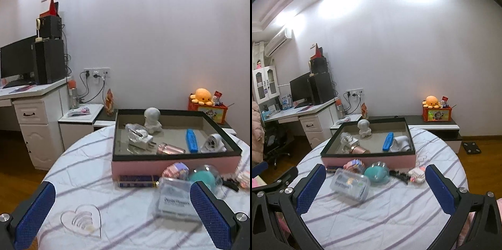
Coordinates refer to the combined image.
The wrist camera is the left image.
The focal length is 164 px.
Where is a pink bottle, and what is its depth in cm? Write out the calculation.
Pixel: (170, 148)
Edges: (157, 148), (184, 150)
Apparent size = sqrt((184 - 157)^2 + (150 - 148)^2) = 27 px
Real size: about 5.5 cm
Distance from the camera = focal length * real size / apparent size = 164 * 5.5 / 27 = 33.4 cm
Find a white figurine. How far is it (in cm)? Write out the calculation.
Pixel: (152, 120)
Edges: (150, 107), (153, 134)
Apparent size = sqrt((153 - 150)^2 + (134 - 107)^2) = 27 px
Real size: about 7.7 cm
Distance from the camera = focal length * real size / apparent size = 164 * 7.7 / 27 = 46.8 cm
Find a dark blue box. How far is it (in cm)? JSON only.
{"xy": [137, 180], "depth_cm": 29.1}
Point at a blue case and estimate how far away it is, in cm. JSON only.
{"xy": [191, 140], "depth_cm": 40.1}
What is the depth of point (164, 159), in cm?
28.7
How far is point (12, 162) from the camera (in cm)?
145.6
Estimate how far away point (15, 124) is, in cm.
186.4
